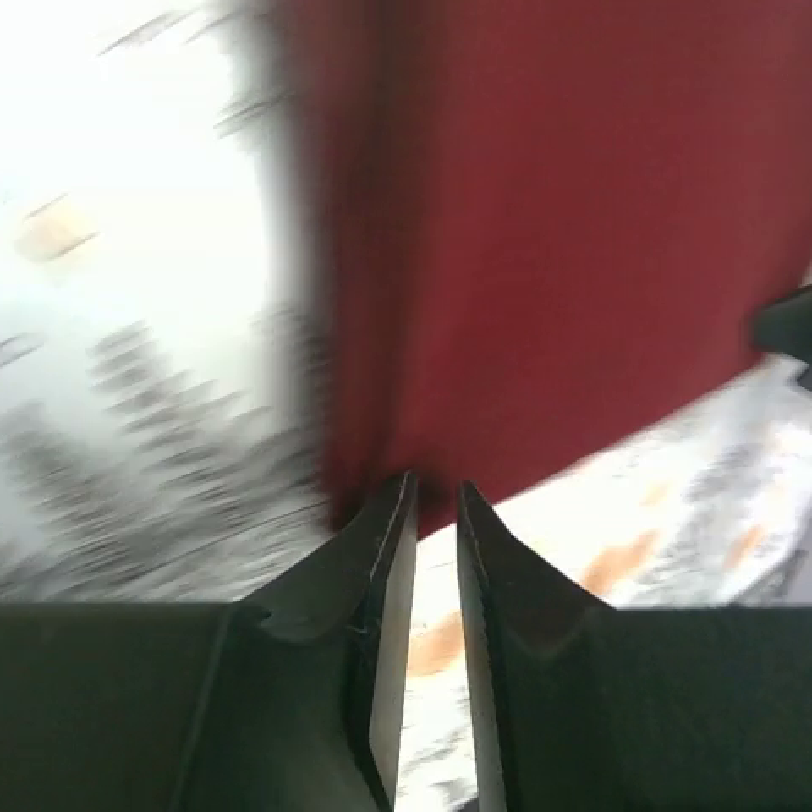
[request] How far ahead, along the approach direction, is the maroon cloth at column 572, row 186 from the gripper fingers in centimetres? Leave out the unit.
[reply] 7.9
[request] Checking alignment with the maroon cloth: does the arm go left or right?
[reply] right
